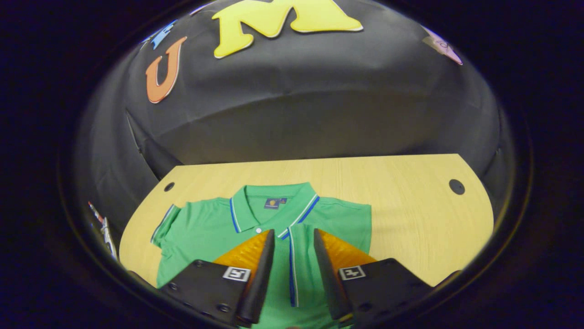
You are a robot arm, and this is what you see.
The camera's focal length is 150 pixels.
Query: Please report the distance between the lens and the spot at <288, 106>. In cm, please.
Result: 28.8 cm.
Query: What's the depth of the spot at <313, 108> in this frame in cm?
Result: 28.2 cm.
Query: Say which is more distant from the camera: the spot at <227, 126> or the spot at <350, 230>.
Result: The spot at <227, 126>.
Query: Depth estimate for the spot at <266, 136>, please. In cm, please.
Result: 35.5 cm.
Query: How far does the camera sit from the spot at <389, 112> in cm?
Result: 24.7 cm.
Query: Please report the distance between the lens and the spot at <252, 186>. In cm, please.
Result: 32.0 cm.
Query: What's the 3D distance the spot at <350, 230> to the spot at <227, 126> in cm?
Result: 38.4 cm.
